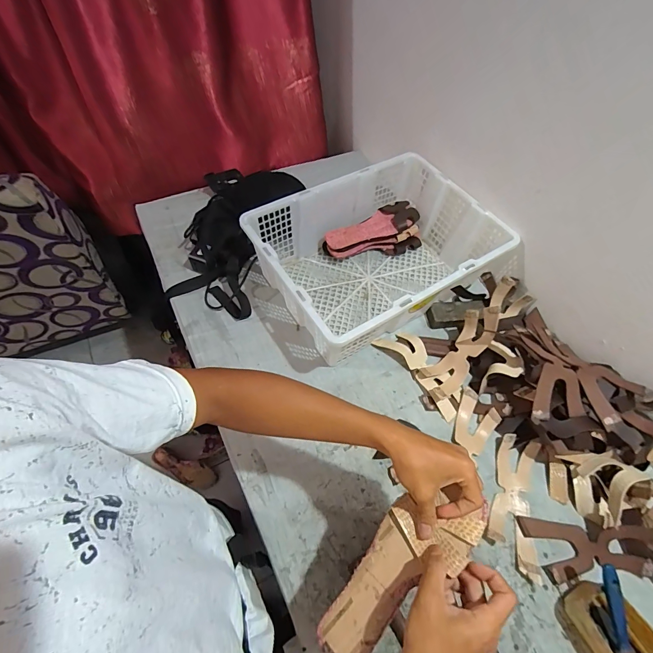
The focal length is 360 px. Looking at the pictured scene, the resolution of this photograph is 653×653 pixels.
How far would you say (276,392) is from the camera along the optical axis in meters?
0.40

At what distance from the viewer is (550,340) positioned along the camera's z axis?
2.333 ft

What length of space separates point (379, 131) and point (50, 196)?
0.94 metres

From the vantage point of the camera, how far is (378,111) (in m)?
1.08

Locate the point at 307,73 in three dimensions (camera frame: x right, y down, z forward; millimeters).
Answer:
(-53, -712, 1006)

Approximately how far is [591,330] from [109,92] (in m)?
1.22

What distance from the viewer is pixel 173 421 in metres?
0.34

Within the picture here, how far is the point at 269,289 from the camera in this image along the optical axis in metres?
0.82

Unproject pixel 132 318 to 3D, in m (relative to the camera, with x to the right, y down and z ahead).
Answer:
(-0.750, -0.032, 1.381)

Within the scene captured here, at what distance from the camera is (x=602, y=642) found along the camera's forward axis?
0.48m

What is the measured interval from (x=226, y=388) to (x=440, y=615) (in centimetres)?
30.1

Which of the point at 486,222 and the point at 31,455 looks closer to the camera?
the point at 31,455

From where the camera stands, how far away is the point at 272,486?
1.986 feet

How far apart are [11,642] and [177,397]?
0.626 ft

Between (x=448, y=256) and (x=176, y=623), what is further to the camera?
(x=448, y=256)

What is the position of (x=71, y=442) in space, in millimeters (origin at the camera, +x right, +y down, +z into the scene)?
(-180, 82, 252)

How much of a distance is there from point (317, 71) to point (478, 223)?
27.42 inches

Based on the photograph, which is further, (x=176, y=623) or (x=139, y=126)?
(x=139, y=126)

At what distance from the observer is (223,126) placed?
0.93 meters

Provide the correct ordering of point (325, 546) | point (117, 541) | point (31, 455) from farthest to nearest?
point (325, 546) → point (117, 541) → point (31, 455)

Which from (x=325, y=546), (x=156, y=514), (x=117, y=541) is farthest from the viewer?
(x=325, y=546)

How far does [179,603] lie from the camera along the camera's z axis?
0.939ft

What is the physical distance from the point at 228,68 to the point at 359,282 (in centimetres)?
61.7
